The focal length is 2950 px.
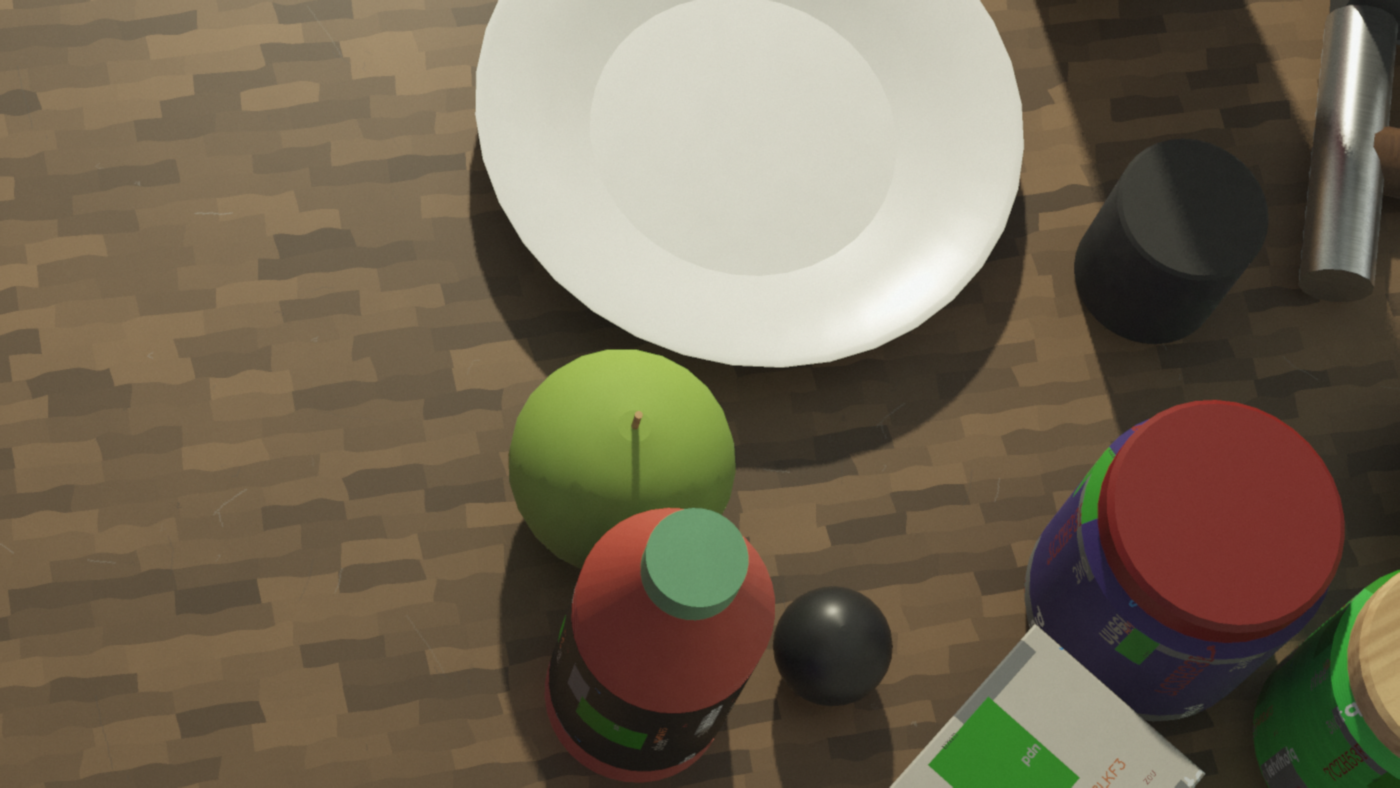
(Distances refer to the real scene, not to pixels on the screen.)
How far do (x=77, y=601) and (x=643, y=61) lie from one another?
28.1 cm

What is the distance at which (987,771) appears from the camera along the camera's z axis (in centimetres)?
91.6

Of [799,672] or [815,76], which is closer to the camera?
[799,672]

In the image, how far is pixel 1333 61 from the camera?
1091 mm

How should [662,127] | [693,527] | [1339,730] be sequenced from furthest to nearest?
[662,127] → [1339,730] → [693,527]

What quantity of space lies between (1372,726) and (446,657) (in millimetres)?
300

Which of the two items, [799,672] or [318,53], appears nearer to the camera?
[799,672]

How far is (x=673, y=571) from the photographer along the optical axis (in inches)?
33.41

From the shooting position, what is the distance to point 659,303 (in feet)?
3.353

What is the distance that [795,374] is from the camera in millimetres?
1036

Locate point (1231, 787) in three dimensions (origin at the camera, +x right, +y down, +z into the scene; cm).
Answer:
(18.1, 13.4, 100.3)

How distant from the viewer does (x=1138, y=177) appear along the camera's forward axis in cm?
101.6

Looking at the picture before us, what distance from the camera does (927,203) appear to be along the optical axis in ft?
3.468

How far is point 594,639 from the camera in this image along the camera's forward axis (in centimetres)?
88.1

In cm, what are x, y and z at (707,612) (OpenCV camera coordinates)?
(0.2, 6.3, 85.2)

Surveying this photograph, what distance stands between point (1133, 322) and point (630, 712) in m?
0.258

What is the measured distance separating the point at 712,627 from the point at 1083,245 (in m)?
0.262
